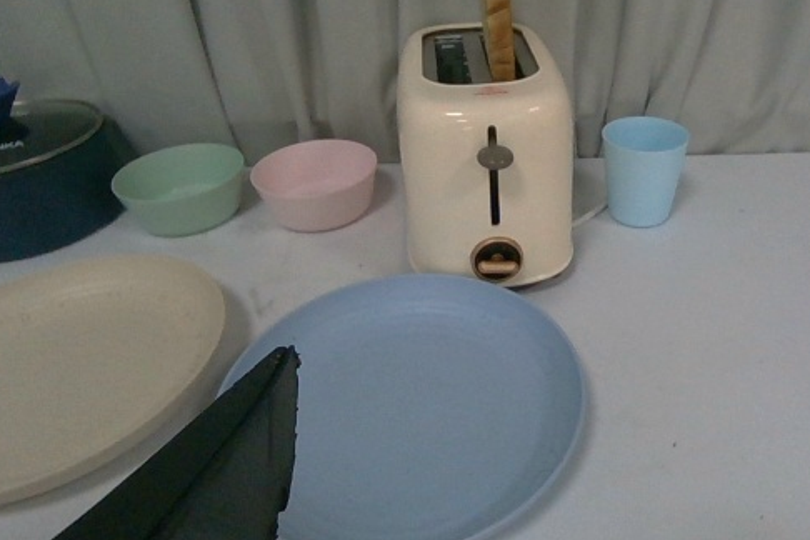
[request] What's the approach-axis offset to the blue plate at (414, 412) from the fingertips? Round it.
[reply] 9 in.
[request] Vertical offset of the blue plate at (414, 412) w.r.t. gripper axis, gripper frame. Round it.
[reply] Down: 10 in.
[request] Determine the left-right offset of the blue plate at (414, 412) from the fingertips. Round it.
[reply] Left: 2 in.
